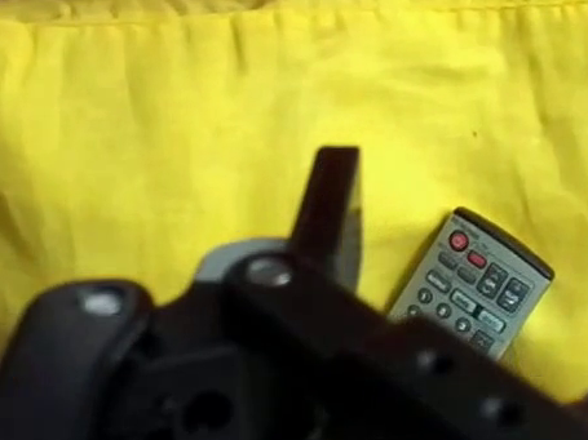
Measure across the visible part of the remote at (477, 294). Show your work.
Physical size ≈ 5.1 cm
Edges: (421, 258), (522, 323)
Size in the image = √((522 - 421)² + (323 - 258)²) = 120 px
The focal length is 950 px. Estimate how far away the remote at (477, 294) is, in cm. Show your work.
Depth = focal length × physical size / size in the image = 950 × 5.1 / 120 = 40.4 cm
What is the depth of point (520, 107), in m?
0.443
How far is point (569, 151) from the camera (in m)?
0.435
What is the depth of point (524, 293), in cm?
39.7
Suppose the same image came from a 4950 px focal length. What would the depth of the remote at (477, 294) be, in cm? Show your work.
Depth = focal length × physical size / size in the image = 4950 × 5.1 / 120 = 210.4 cm
